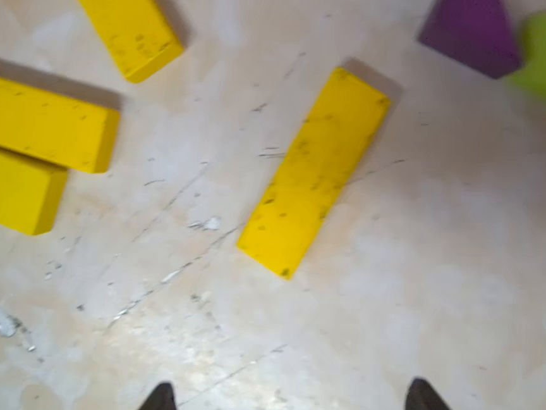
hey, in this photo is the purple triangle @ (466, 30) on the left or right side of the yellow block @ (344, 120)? right
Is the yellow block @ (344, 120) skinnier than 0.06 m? yes
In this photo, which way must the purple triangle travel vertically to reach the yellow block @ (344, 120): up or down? down
